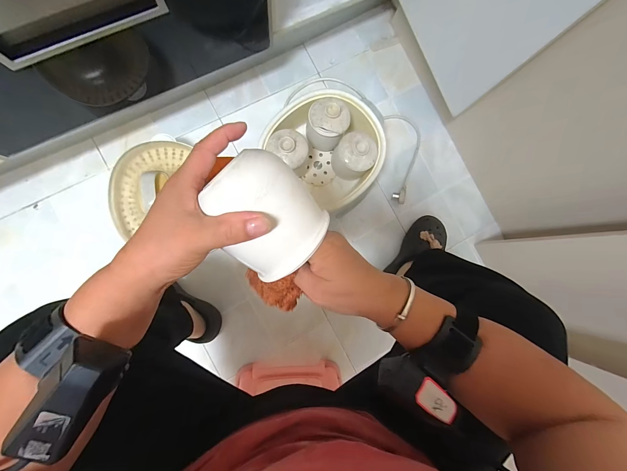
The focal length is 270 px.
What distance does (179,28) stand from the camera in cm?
68.5

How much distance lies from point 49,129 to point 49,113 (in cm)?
4.1

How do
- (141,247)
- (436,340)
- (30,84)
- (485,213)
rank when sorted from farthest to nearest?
1. (485,213)
2. (30,84)
3. (436,340)
4. (141,247)

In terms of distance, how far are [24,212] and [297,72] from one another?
0.774 m

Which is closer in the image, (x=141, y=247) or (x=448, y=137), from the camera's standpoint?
(x=141, y=247)

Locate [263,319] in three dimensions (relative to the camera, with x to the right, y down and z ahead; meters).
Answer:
(-0.129, 0.218, 0.699)

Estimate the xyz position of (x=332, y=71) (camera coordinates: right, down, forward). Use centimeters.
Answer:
(5.4, -46.3, 76.3)

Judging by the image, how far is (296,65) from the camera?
74.3 centimetres

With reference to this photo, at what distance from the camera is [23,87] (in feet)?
1.992

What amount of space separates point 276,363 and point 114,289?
1.857 ft

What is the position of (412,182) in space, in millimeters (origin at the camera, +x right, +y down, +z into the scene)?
(279, -150, 758)

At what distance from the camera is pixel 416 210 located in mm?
769

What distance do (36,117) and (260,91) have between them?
21.34 inches

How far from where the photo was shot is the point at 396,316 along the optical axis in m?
0.239

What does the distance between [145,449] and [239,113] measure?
703 millimetres

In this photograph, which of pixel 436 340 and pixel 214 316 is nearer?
pixel 436 340

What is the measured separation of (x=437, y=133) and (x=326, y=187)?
0.383 meters

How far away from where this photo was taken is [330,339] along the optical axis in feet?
2.349

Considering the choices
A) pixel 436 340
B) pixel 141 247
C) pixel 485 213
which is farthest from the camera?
pixel 485 213

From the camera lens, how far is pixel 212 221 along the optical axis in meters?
0.185

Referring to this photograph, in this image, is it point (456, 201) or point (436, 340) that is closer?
point (436, 340)

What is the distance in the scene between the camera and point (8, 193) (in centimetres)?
66.5

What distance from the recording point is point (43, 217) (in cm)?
67.9
